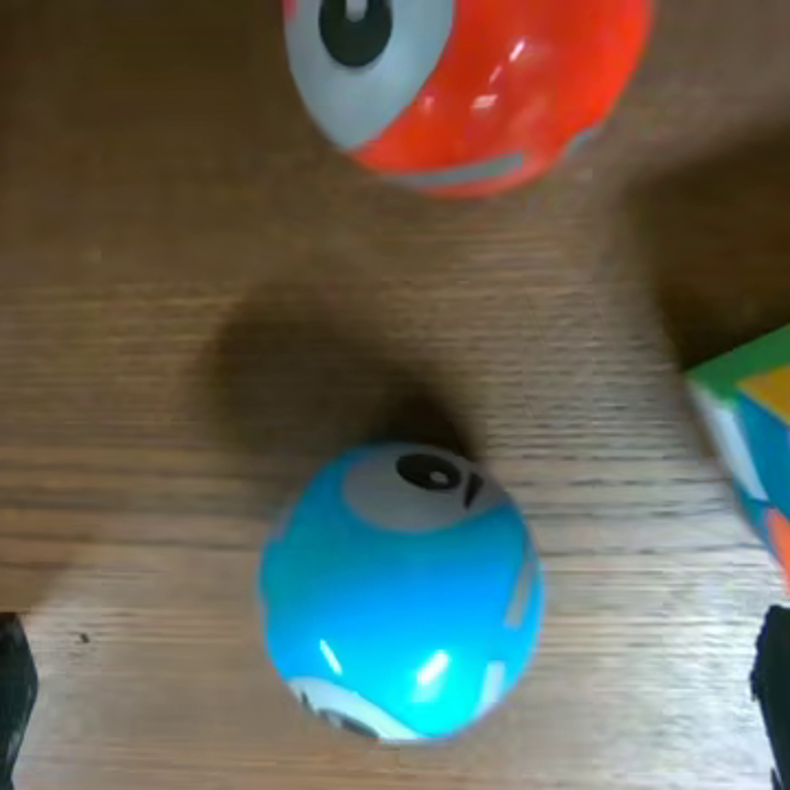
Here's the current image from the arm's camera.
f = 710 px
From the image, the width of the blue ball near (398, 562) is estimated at 0.057 m.
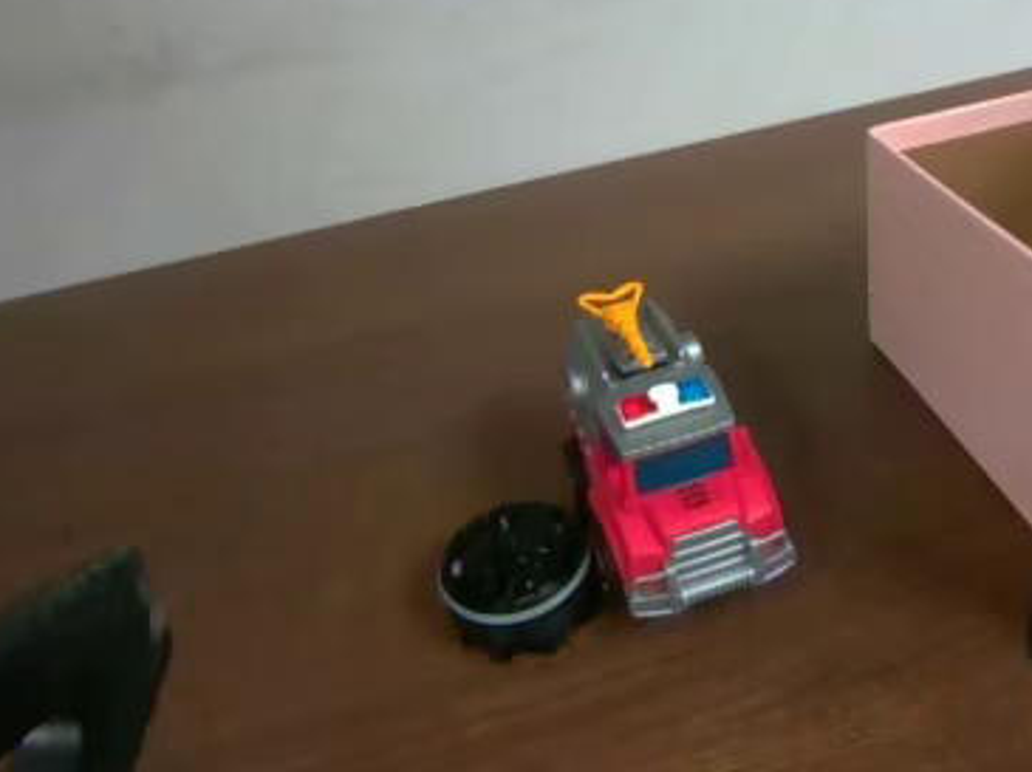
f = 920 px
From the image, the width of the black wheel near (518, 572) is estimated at 0.052 m.
